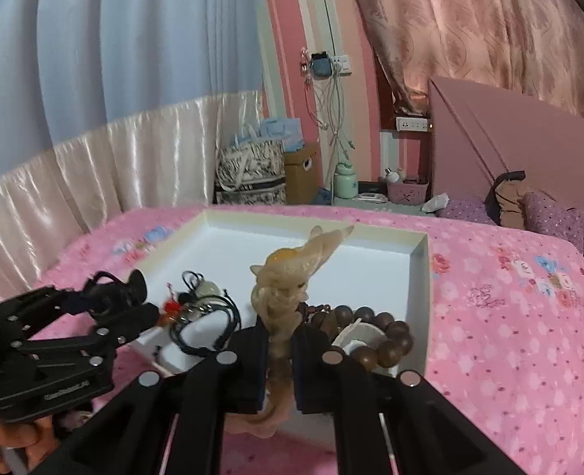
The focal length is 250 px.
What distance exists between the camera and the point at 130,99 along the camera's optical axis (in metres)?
0.485

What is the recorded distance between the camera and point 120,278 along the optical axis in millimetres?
306

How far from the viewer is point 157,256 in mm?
310

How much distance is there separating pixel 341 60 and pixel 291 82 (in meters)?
0.264

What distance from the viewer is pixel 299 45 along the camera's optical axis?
3.020 ft

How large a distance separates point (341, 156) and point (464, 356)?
1.104 m

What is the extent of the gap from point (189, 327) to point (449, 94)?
1150 mm

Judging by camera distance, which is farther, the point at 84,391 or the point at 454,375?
the point at 454,375

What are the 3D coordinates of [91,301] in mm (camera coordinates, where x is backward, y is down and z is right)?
(-138, 46, -145)

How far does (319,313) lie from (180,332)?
0.137 metres

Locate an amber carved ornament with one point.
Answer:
(289, 277)

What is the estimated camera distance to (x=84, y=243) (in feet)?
1.382

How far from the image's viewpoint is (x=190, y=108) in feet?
2.108

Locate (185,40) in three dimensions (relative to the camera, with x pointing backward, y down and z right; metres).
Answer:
(-0.534, -0.585, -0.303)

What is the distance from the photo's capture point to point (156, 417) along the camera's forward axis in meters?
0.049

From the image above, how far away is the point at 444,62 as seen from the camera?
745 millimetres

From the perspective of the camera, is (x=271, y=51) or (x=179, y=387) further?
(x=271, y=51)

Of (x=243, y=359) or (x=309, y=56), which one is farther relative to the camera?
(x=309, y=56)

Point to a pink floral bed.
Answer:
[504, 323]
